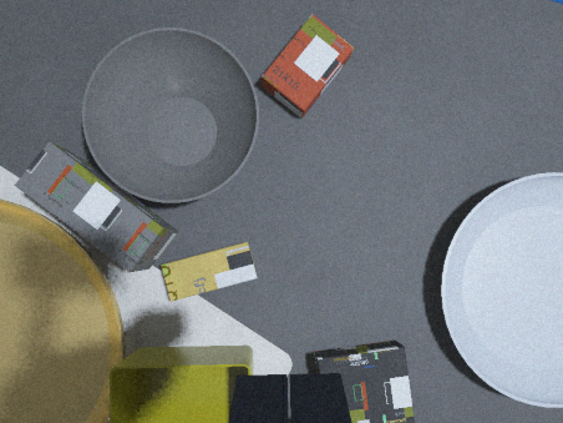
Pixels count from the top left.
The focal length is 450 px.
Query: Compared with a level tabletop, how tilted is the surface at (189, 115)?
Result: 0 degrees.
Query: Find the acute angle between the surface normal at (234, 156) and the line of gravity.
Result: 56 degrees.
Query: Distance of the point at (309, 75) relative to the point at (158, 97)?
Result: 12.8 cm.
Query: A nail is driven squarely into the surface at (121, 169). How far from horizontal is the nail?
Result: 32 degrees.
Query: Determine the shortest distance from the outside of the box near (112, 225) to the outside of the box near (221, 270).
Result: 0.7 cm.
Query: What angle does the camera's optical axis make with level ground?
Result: 85 degrees.
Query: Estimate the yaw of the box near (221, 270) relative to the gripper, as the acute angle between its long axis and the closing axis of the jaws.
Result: 14 degrees.
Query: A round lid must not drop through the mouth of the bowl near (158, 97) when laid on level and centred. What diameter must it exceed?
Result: 12.8 cm.
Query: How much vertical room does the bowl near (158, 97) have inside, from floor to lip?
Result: 4.8 cm.
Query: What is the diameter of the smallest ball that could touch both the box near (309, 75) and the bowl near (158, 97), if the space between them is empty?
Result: 2.4 cm.
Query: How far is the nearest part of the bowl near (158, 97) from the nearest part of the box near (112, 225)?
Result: 0.4 cm.
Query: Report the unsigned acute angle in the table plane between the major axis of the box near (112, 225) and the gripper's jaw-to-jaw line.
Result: 39 degrees.
